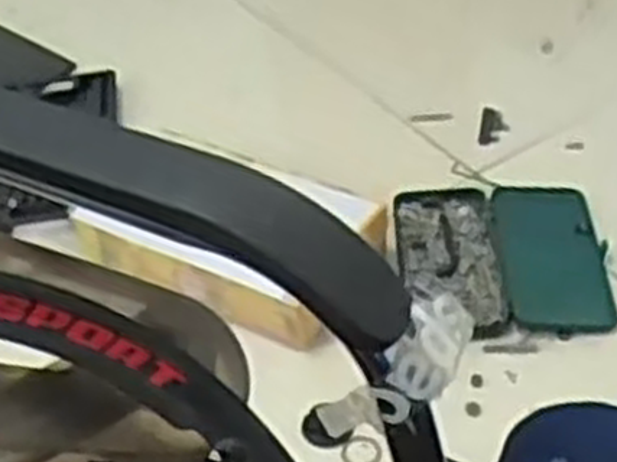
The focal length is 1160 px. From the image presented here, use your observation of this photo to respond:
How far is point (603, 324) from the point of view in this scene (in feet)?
4.41

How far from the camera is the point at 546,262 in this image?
1420mm

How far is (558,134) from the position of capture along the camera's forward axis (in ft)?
5.21

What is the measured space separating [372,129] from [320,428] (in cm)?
54.4

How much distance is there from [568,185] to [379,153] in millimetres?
277

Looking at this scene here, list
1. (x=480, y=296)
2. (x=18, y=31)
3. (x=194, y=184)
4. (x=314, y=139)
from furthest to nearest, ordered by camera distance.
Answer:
(x=18, y=31)
(x=314, y=139)
(x=480, y=296)
(x=194, y=184)

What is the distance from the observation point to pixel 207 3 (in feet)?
6.01

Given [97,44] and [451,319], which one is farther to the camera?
[97,44]

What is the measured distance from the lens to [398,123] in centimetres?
167.0

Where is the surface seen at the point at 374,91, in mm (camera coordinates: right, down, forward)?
(96, -202, 1694)

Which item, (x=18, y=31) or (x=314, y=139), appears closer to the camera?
(x=314, y=139)

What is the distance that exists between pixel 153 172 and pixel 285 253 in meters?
0.08

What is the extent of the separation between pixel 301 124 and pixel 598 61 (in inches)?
17.00

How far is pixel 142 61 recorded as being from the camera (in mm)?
1775

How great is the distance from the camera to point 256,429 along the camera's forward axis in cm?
55.4

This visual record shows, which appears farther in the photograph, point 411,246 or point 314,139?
point 314,139

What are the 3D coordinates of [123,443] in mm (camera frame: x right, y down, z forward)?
(-93, 108, 576)

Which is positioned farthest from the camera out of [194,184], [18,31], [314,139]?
[18,31]

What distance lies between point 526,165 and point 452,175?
0.324ft

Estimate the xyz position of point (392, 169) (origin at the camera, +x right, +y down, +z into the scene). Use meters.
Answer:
(0.118, -0.087, 1.656)

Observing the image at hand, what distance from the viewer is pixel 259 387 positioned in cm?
123.1

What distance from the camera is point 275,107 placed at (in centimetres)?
167.8

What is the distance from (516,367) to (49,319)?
0.84 meters
